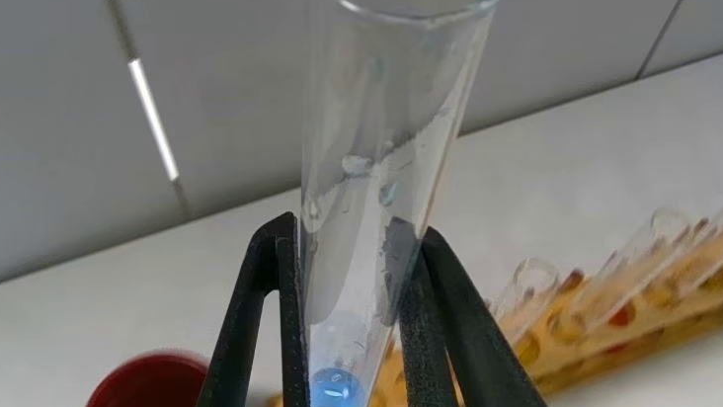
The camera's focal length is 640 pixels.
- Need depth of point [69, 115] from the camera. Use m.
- 0.372 m
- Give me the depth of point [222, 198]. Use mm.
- 485 mm
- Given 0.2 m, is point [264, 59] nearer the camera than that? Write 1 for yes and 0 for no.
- 0
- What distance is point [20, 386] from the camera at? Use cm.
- 40.3 cm
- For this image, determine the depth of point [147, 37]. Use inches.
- 14.0 in
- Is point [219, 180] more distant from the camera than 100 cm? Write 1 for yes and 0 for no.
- 0
